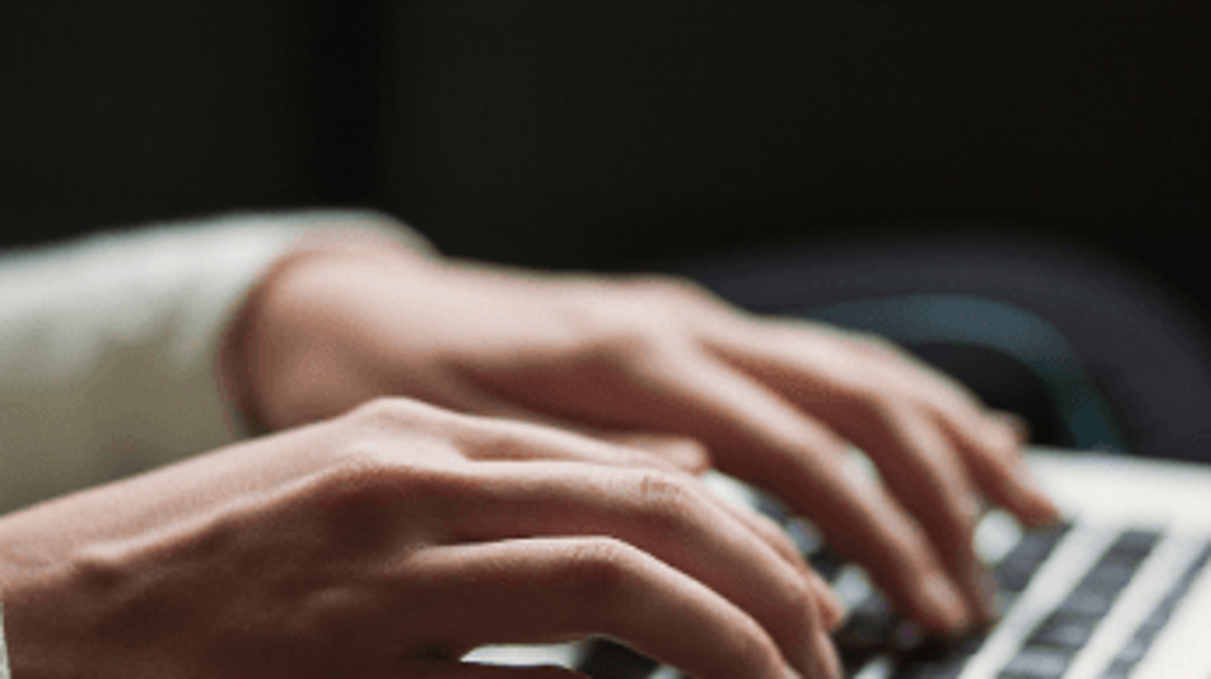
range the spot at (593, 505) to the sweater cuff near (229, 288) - 242 mm
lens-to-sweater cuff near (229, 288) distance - 695 mm
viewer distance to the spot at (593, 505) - 486 mm
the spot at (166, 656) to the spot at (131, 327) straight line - 240 mm
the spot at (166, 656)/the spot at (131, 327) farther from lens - the spot at (131, 327)
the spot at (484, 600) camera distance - 475 mm
